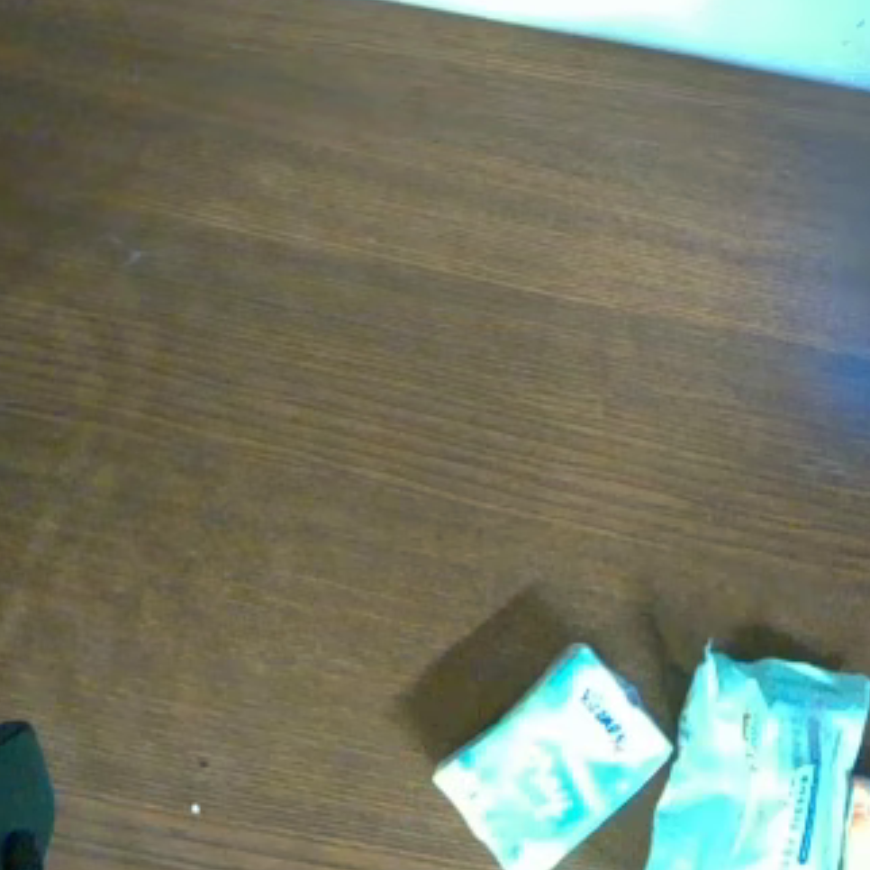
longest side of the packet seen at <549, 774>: 7.7 cm
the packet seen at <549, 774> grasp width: 5.2 cm
